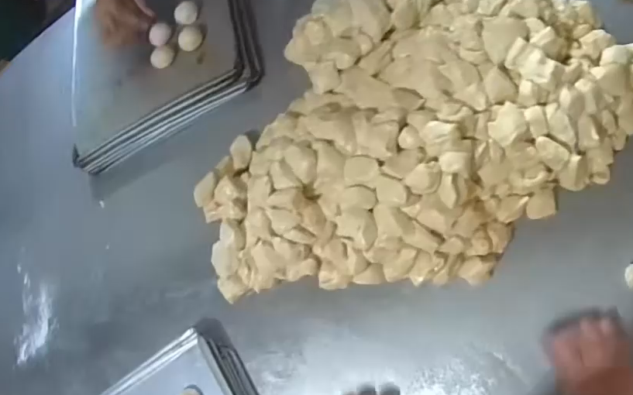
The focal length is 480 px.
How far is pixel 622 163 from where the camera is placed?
52.0 centimetres

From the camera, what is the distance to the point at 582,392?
1.450ft

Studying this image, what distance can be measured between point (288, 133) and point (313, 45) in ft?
0.444

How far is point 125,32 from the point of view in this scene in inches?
28.97

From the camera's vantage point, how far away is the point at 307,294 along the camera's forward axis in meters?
0.608

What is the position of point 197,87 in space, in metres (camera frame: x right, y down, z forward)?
(-0.184, -0.161, 0.689)

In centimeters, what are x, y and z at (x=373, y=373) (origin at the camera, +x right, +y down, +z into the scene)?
(6.5, 21.9, 56.3)

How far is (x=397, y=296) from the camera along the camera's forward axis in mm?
575

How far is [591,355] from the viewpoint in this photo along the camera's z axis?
43.6 cm

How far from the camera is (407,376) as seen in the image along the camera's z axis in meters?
0.547

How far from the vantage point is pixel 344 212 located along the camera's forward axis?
22.08 inches

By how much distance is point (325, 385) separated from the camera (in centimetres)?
57.8

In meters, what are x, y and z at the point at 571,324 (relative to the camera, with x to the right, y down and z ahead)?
(0.292, 0.150, 0.483)
